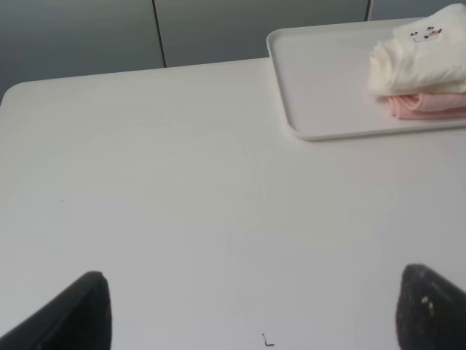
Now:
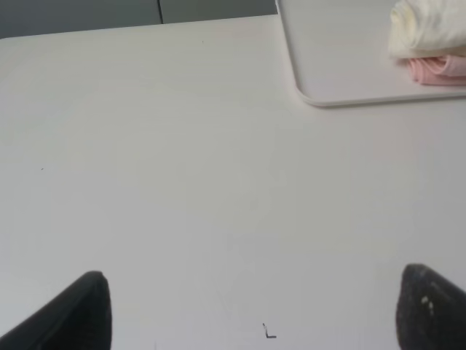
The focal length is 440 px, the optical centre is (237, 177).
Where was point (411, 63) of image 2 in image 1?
[389, 100]
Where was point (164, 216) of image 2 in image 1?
[173, 240]
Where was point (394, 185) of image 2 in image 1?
[376, 209]
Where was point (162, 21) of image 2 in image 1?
[164, 65]
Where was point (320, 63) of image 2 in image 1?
[308, 101]
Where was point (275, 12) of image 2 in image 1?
[267, 56]
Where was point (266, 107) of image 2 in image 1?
[261, 141]
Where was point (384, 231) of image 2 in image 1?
[368, 250]
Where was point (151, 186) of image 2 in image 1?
[160, 214]
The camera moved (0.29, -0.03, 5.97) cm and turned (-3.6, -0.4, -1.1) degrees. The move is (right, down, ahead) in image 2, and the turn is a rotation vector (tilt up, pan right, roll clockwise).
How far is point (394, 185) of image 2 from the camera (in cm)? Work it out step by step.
In image 1: (376, 209)
Lens distortion: small
Corrected for the turn = (376, 209) rotated by (3.6, 0.4, 1.1) degrees = (379, 184)
Parallax in x = 379 - 394 = -15 px
Pixels from centre = 379 - 237 = 142 px
Depth = (focal length · move right - pixels from centre · move ahead) / parallax = (440 · 0.29 - 142 · 5.97) / (-15) = (127.6 - 847.74) / (-15) = -720.14 / (-15) = 48.0 cm
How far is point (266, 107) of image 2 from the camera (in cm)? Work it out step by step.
In image 1: (261, 141)
Lens distortion: small
Corrected for the turn = (261, 141) rotated by (3.6, 0.4, 1.1) degrees = (265, 113)
Parallax in y = 113 - 107 = 6 px, too small to triangulate
Depth ≈ 54.5 cm
